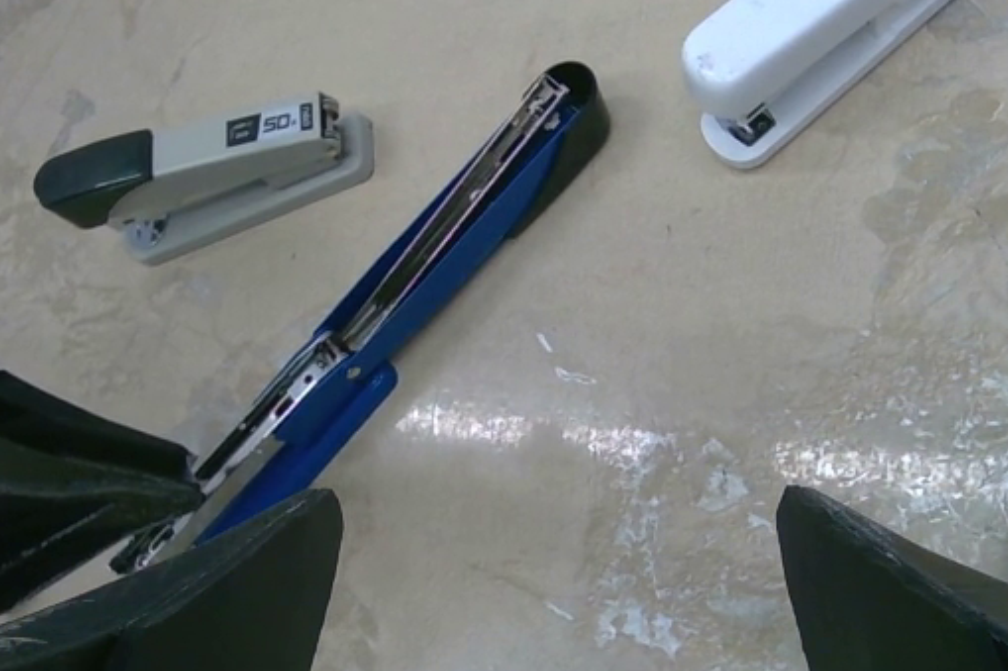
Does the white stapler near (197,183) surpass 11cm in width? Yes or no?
no
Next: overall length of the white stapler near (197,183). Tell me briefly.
Based on the photo, the length of the white stapler near (197,183) is estimated at 14.7cm.
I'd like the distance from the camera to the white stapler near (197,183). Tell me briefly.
Measured from the camera, the white stapler near (197,183) is 34.4cm away.
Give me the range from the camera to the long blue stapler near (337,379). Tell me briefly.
Relative to the camera, the long blue stapler near (337,379) sits at a depth of 30.8cm.
